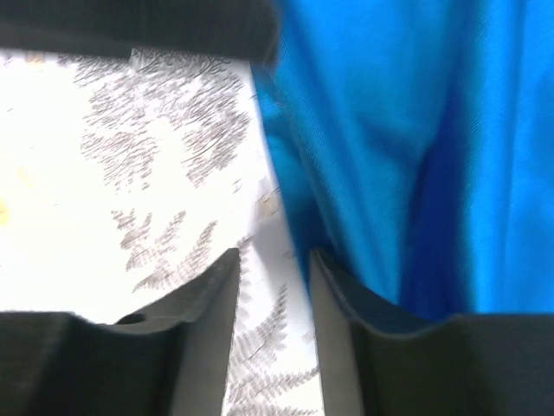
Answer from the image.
How much space is there between your fingertips and the cloth at (407, 110)? (in mm) 79 millimetres
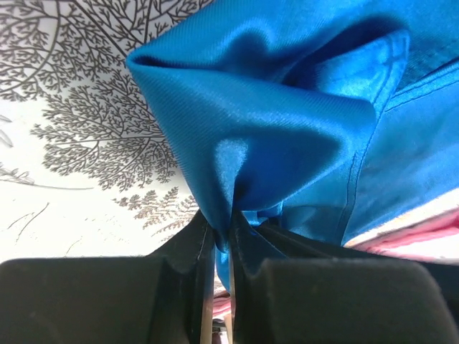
How much space is there between your fingertips and the cloth at (306, 114)? (in mm) 70 millimetres
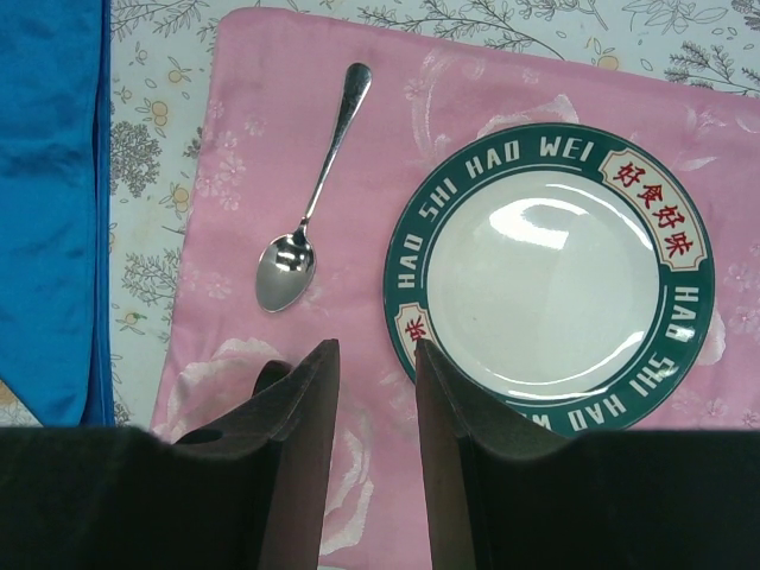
How much space is there between your fingertips and the spoon at (289, 258)? (in mm) 169 millimetres
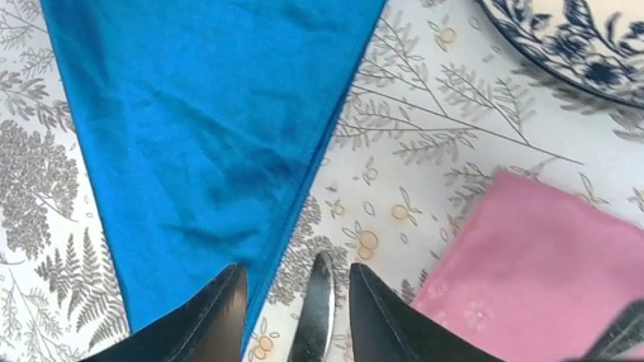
How much space is there between your fingertips and the silver knife at (316, 323)? (in mm) 158 millimetres
